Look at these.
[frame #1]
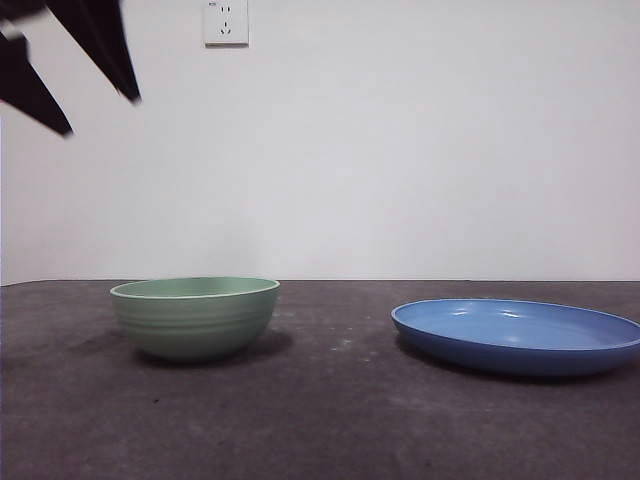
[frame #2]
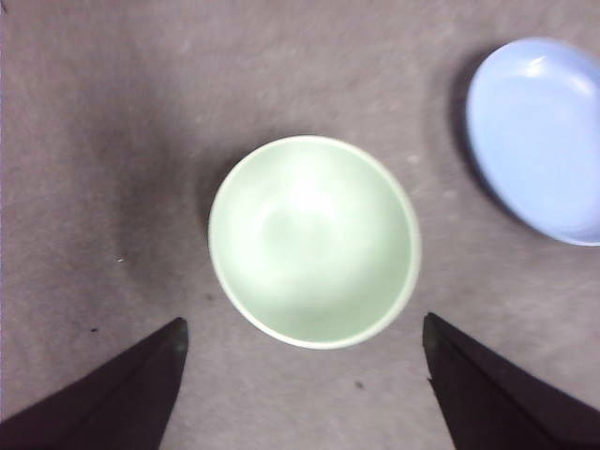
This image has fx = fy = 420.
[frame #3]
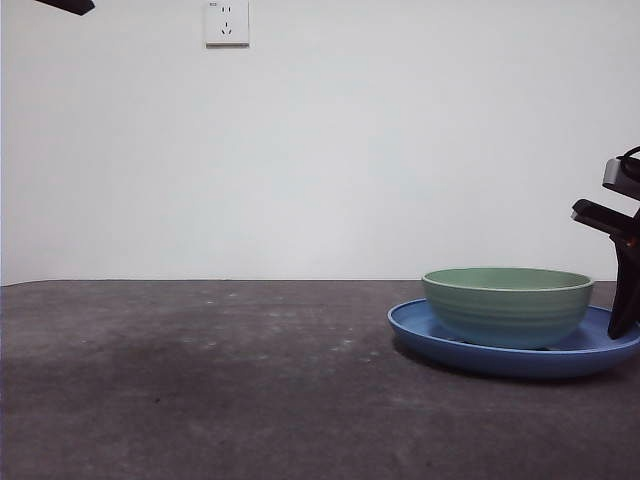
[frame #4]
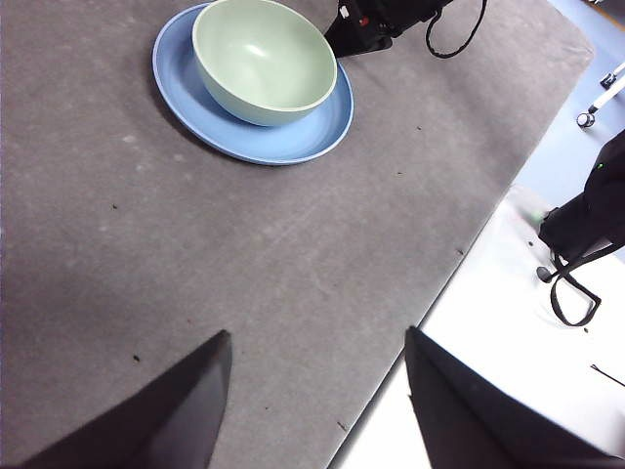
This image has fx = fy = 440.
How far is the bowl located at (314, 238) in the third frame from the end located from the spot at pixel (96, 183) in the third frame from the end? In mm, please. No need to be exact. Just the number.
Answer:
159
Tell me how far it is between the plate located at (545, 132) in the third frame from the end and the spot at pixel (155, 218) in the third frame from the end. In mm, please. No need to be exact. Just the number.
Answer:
356
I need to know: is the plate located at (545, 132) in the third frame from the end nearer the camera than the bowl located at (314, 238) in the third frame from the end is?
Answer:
No
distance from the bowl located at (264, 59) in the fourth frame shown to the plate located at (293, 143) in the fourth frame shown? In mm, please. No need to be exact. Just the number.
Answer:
112
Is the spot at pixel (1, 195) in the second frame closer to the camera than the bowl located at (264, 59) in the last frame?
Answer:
Yes
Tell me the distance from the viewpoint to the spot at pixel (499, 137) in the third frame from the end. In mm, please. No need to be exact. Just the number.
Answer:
387
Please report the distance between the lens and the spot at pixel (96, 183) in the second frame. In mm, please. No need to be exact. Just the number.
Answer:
296
